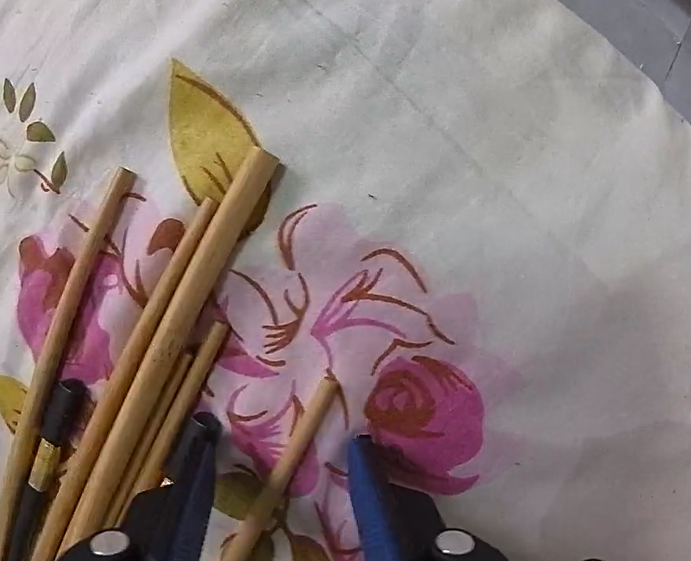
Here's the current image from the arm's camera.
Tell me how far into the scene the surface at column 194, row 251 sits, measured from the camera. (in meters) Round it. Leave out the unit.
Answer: 0.12
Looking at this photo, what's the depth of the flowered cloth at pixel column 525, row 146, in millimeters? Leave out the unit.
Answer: 118
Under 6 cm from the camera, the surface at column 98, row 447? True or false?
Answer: false
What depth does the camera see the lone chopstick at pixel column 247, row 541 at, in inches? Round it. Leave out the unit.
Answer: 5
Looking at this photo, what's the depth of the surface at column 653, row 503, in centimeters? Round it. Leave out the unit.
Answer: 12
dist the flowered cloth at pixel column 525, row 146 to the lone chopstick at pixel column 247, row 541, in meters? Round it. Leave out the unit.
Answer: 0.13
